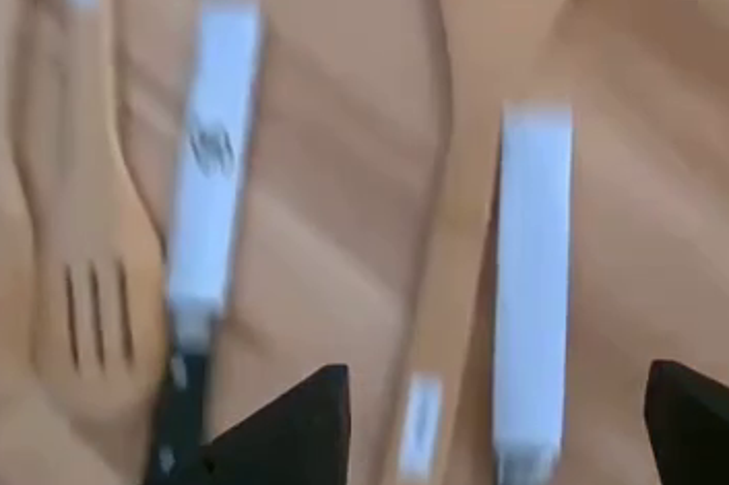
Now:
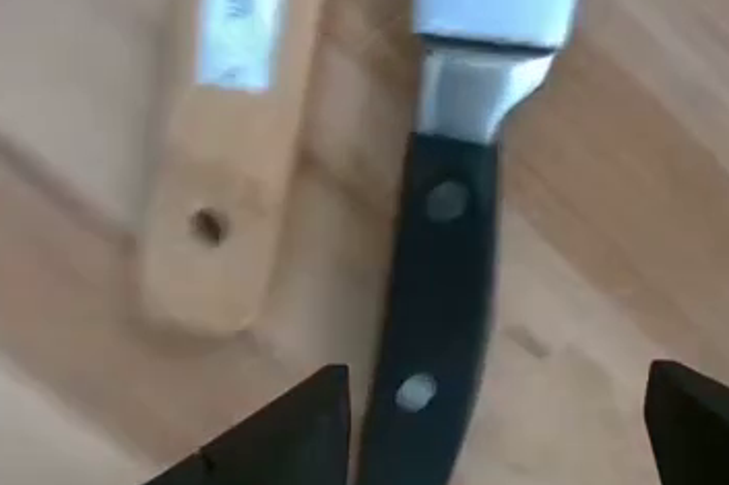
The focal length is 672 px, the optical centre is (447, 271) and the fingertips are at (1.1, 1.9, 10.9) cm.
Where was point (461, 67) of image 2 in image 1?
[514, 455]
